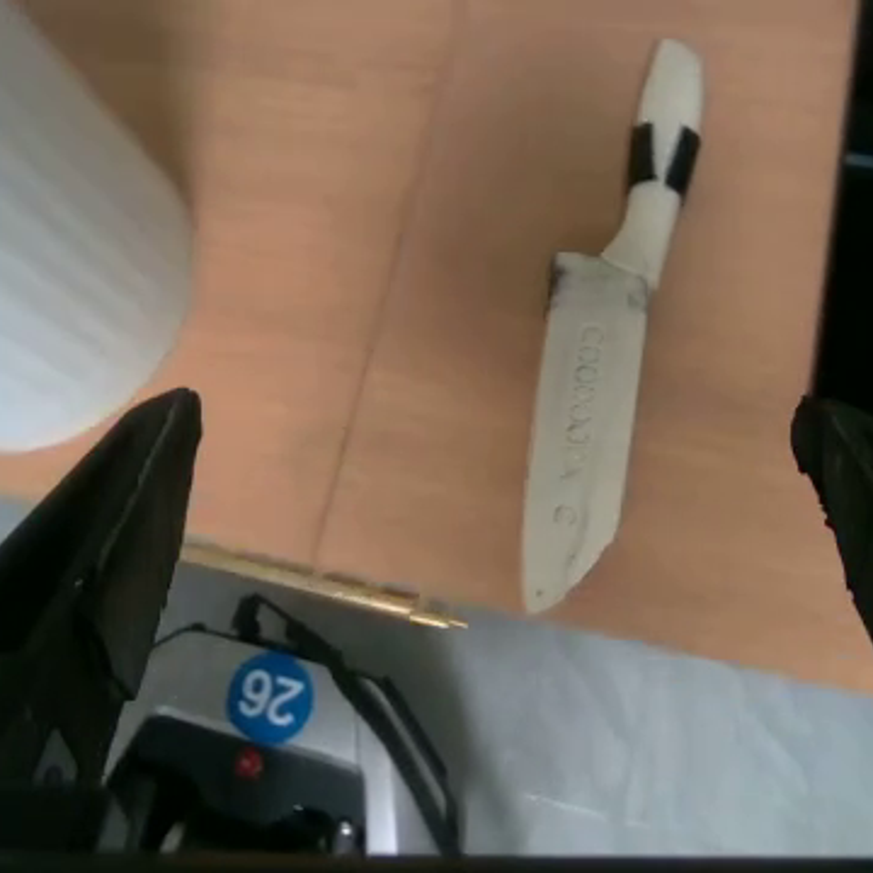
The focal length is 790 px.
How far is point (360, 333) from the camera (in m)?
0.357
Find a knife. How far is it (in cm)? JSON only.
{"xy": [602, 287], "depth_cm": 34.4}
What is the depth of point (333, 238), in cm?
37.1
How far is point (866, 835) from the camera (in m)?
0.967
